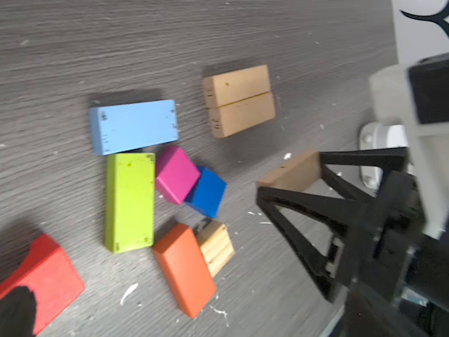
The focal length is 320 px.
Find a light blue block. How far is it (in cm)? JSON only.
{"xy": [131, 126], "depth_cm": 21.4}
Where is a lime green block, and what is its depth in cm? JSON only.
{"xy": [128, 222], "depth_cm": 21.0}
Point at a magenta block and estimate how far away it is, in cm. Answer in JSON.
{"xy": [176, 170], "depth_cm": 23.6}
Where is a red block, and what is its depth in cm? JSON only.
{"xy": [45, 271], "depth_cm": 16.2}
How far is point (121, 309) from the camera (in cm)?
22.1
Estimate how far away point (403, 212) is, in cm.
18.1
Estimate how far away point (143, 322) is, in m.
0.232
